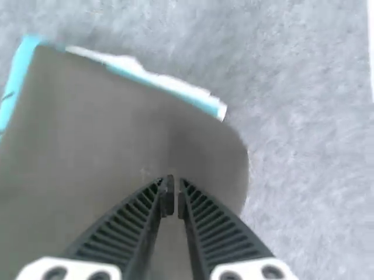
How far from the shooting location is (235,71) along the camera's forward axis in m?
0.272

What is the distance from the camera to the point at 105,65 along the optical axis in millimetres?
191

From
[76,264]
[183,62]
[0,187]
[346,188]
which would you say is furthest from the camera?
[346,188]

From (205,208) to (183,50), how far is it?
18.6cm

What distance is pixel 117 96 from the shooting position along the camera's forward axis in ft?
0.616

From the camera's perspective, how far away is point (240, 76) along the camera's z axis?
0.274 m

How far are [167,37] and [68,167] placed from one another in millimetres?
148

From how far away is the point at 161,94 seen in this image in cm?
20.2

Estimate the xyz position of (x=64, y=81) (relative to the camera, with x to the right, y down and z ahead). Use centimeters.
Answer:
(-8.3, -3.8, 17.1)

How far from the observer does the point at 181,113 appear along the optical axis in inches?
8.36

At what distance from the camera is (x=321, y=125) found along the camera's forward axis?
30.7 cm

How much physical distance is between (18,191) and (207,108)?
5.92 inches

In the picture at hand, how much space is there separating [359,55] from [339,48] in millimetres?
33

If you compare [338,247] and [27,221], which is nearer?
[27,221]

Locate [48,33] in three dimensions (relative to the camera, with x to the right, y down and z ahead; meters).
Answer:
(-0.119, -0.088, 0.218)

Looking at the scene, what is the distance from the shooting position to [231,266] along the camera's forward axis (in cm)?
7.4

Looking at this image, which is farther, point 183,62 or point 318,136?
point 318,136

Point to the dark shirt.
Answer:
(117, 151)
